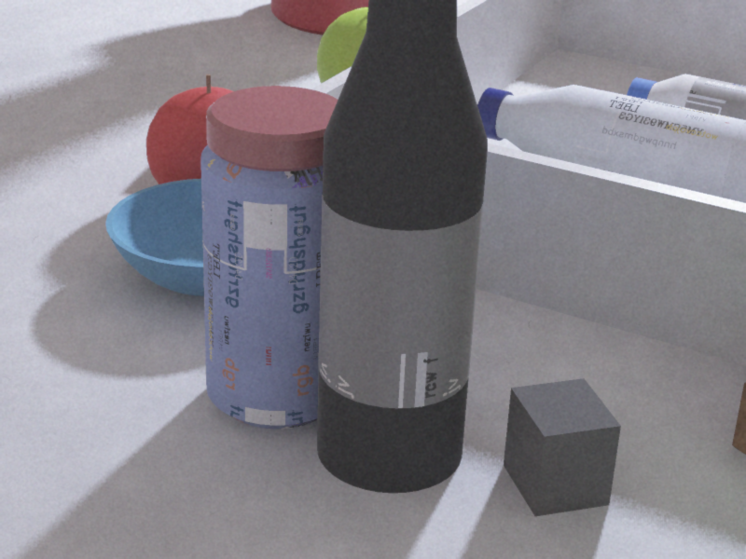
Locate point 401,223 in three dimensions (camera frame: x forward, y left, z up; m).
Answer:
(0.482, -0.010, 0.020)

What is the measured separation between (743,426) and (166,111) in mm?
348

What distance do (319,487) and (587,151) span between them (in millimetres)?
315

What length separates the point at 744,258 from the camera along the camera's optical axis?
2.011 feet

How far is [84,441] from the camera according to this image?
561 millimetres

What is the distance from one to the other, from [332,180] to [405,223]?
0.032 meters

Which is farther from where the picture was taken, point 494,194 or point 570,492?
point 494,194

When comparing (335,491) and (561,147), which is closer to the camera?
(335,491)

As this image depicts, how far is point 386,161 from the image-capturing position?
473mm

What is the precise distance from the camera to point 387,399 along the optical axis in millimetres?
517

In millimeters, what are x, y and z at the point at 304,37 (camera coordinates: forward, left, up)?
(1031, 52, 182)

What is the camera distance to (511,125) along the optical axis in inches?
31.62

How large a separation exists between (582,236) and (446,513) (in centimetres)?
17.9

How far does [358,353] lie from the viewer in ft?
1.680

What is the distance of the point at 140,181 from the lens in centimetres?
79.0

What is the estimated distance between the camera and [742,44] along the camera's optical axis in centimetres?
95.2

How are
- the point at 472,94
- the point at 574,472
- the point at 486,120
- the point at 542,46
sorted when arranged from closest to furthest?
the point at 472,94 < the point at 574,472 < the point at 486,120 < the point at 542,46
